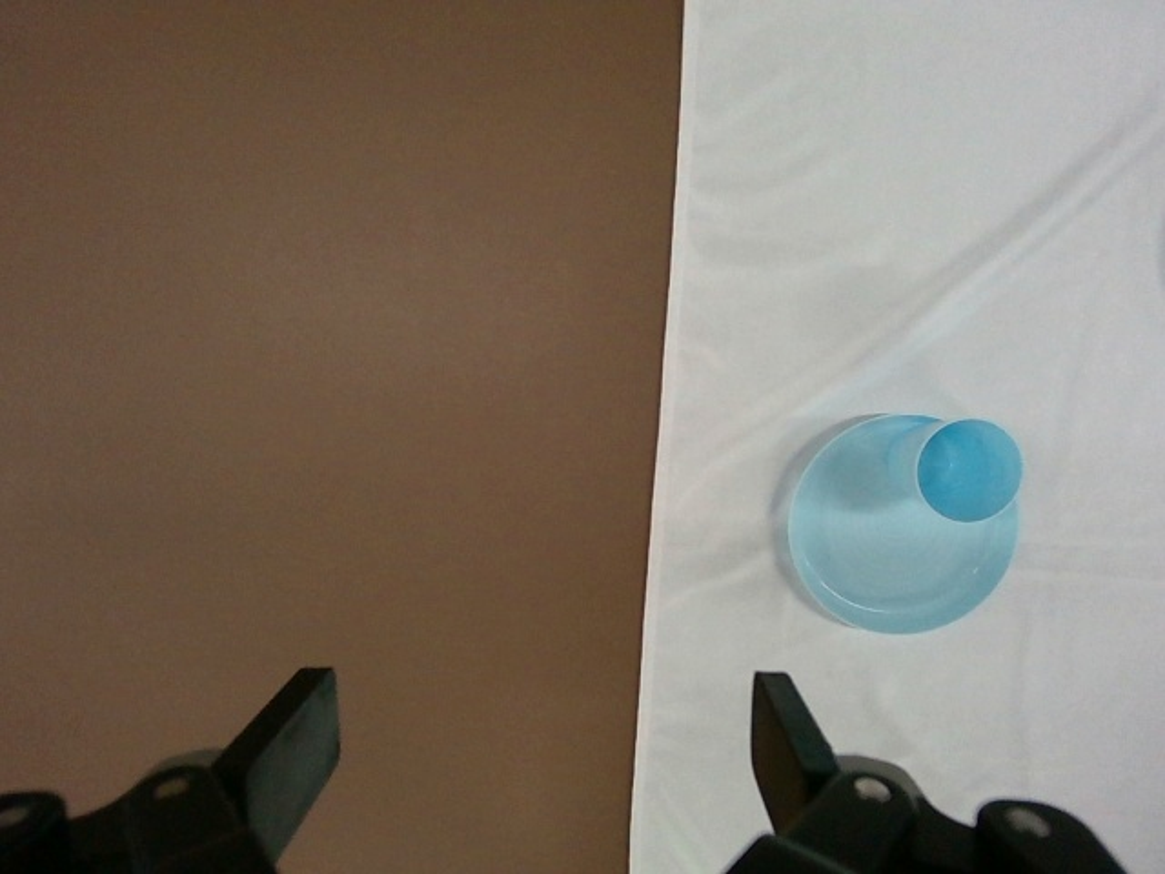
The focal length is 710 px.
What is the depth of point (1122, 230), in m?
0.550
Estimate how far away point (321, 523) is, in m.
0.618
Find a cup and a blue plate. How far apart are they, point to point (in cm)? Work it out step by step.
Cup: pixel (967, 467), depth ≈ 54.2 cm
Blue plate: pixel (876, 554), depth ≈ 58.6 cm
Offset in the image plane ≈ 9.1 cm
Depth offset = 58.6 - 54.2 = 4.4 cm
Straight-line distance = √(offset in the image plane² + depth offset²) = √(9.1² + 4.4²) = 10.1 cm
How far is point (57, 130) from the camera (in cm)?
59.7
